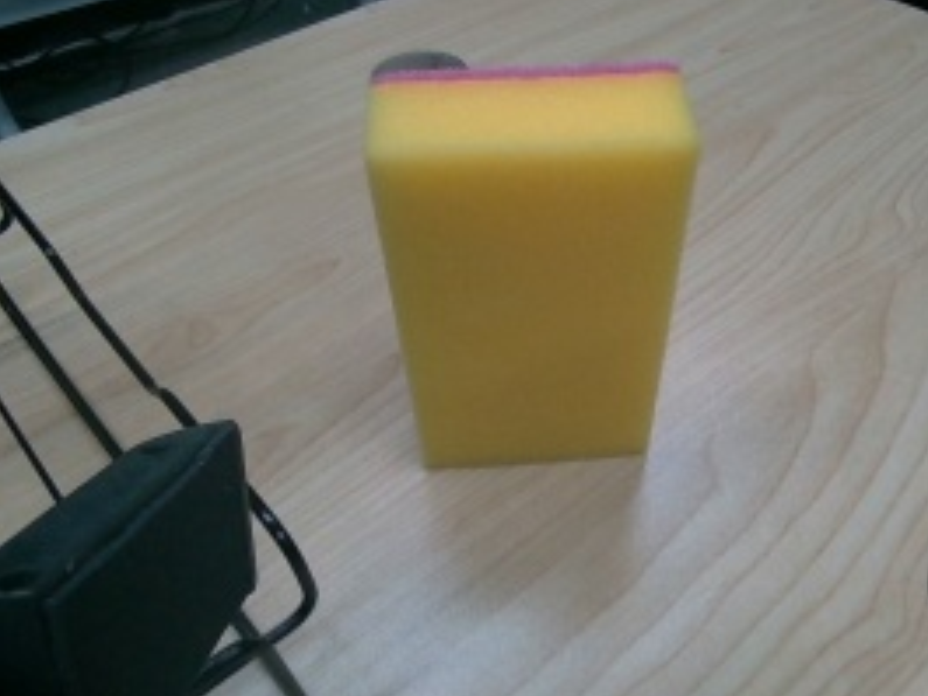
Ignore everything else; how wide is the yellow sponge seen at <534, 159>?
About 0.066 metres.
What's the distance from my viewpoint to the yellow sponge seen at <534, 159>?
About 0.155 metres.
